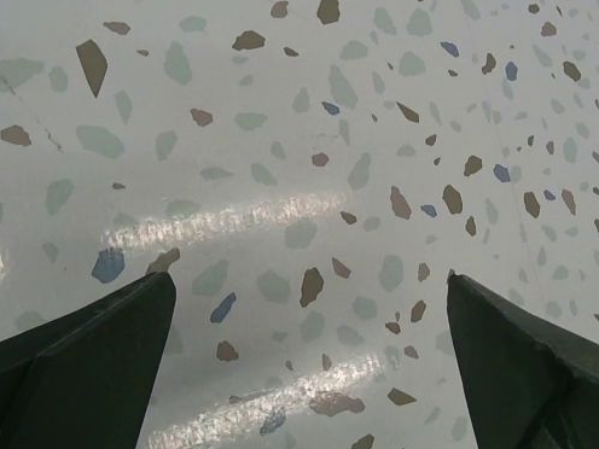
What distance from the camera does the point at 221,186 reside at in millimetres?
233

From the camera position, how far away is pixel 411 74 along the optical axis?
290mm

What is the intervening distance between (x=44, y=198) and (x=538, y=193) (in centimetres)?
29.8

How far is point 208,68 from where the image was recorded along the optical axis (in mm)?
239

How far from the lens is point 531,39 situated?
1.123 feet

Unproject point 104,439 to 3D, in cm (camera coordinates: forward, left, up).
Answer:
(10.8, 4.3, -4.8)

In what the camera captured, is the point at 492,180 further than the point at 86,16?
Yes

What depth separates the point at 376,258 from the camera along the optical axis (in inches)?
10.24

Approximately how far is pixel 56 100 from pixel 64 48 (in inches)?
0.99

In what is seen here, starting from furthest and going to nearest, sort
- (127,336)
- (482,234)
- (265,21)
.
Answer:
(482,234), (265,21), (127,336)

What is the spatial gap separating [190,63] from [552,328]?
0.669ft

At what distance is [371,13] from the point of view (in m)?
0.285

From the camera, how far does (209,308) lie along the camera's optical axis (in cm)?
22.2

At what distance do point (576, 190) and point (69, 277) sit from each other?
0.334 m

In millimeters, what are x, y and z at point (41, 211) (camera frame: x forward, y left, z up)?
(202, 106, 5)

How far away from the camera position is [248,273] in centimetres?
23.2

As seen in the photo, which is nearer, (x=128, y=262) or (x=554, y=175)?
(x=128, y=262)

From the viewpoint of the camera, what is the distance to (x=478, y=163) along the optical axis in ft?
0.988

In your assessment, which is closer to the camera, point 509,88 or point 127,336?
point 127,336

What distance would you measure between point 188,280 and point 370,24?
187 mm

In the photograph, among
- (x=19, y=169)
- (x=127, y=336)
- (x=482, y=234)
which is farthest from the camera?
(x=482, y=234)

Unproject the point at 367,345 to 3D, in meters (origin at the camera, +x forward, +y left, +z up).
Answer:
(0.250, -0.036, -0.064)

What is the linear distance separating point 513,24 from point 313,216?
0.229 meters
